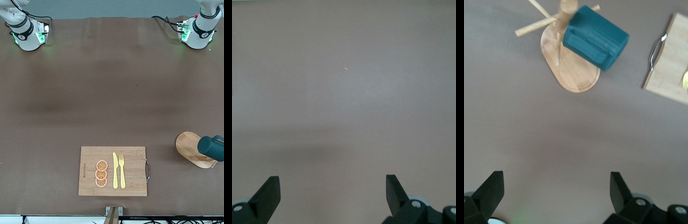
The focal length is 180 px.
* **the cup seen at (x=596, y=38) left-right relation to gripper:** Right.
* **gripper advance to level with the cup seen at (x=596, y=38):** 145 millimeters.
